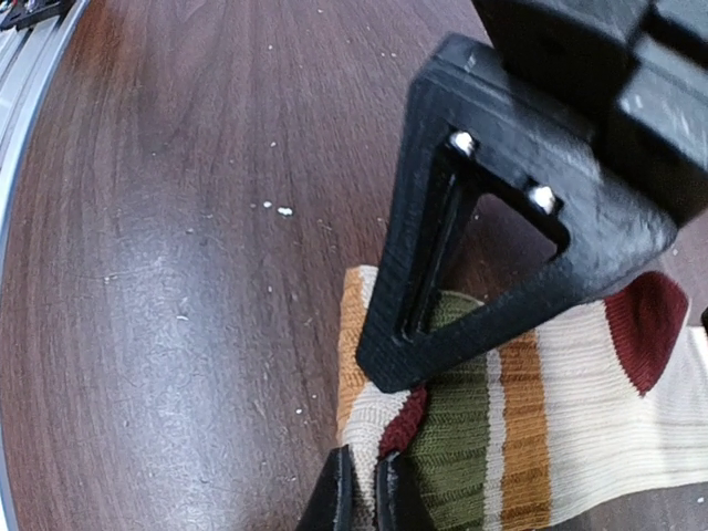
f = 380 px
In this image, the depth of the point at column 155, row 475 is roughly 9.0 centimeters.
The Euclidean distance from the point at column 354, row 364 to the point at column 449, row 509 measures 5.4 centimeters.
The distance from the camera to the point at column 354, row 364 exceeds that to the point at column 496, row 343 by 2.9 centimeters.
